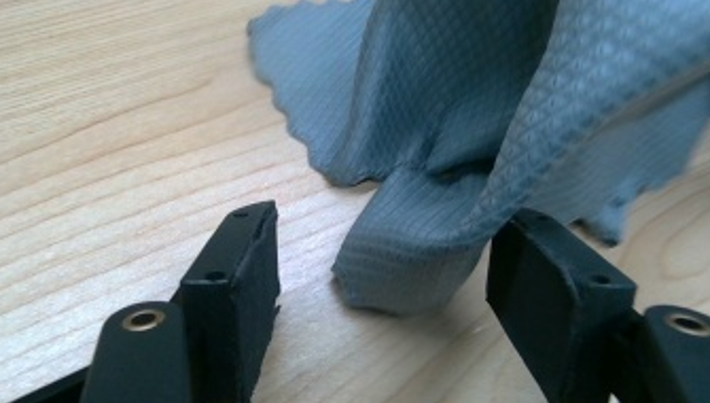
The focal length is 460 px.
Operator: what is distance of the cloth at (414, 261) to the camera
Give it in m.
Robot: 0.088
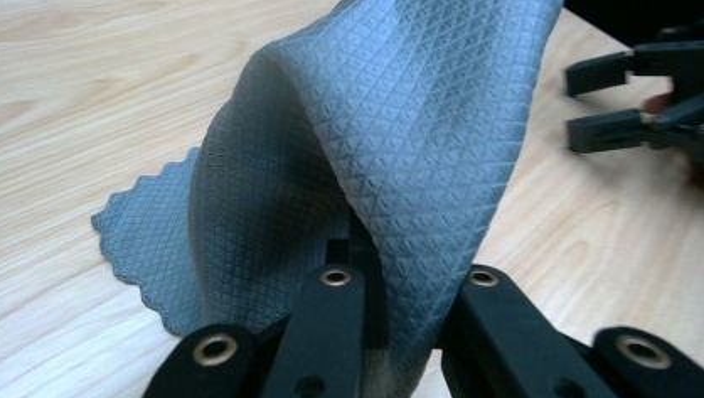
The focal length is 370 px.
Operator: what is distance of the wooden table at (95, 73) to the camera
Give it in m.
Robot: 0.190
